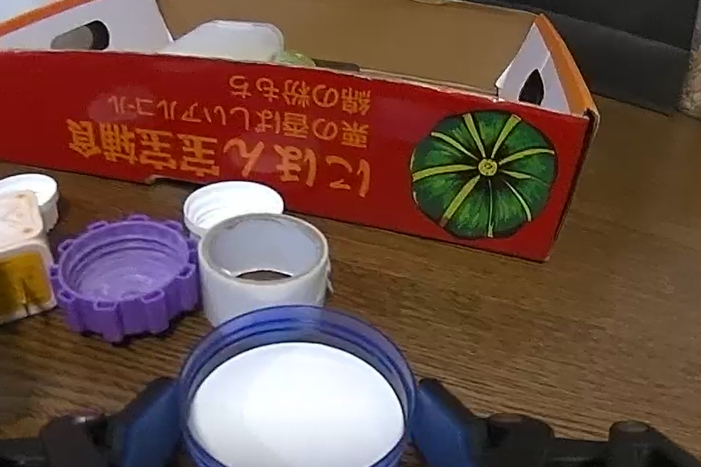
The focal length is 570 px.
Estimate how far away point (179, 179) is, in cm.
27.1
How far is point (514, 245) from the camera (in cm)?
23.7
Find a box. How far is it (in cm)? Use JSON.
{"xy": [439, 117], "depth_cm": 21.4}
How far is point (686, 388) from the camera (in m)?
0.179
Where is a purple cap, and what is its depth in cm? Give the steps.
Location: (131, 263)
Edge pixels: (56, 292), (196, 264)
Span in the image = √((196 − 56)² + (292 − 264)²) = 143 px
Physical span ≈ 4.9 cm
Depth = focal length × physical span / span in the image = 570 × 4.9 / 143 = 19.5 cm
